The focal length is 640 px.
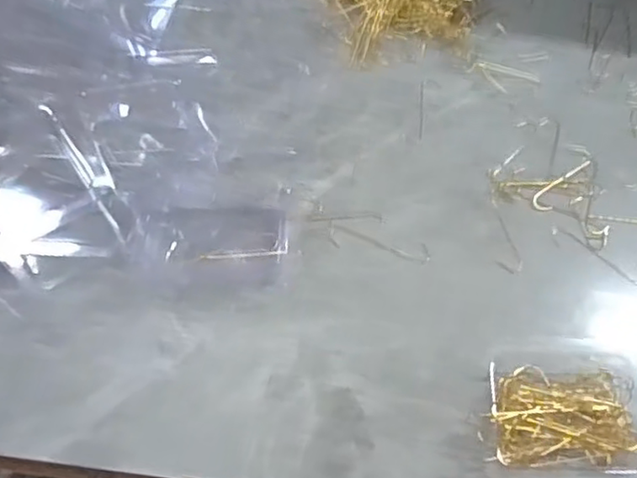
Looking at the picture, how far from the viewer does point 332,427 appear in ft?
1.104

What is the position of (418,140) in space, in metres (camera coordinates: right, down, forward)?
(0.071, -0.068, 0.437)

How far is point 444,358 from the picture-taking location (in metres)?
0.354

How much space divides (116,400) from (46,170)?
0.543 feet

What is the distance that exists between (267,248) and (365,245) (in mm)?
59

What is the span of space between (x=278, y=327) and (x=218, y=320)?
0.112 ft

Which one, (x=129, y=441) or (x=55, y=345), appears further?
(x=55, y=345)

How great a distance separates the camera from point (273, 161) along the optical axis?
430mm

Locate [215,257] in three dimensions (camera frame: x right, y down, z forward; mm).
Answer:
(-58, 11, 390)

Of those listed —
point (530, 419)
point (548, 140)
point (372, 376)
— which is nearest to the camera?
point (530, 419)

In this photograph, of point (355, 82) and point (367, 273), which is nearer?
point (367, 273)

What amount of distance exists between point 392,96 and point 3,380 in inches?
11.64

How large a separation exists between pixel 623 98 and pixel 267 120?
0.264 m

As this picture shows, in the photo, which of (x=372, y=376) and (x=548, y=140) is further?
(x=548, y=140)

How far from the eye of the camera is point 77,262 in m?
0.394

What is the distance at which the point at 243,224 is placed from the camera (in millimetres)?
404

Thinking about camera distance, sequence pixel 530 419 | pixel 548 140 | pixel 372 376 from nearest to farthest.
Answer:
pixel 530 419 → pixel 372 376 → pixel 548 140

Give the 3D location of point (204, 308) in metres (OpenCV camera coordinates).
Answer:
(-0.061, 0.039, 0.376)

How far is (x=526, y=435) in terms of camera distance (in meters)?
0.313

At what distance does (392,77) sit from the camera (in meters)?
0.467

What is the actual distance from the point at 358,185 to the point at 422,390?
0.461 ft

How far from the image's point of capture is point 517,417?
0.316 metres

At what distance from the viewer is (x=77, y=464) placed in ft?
1.107
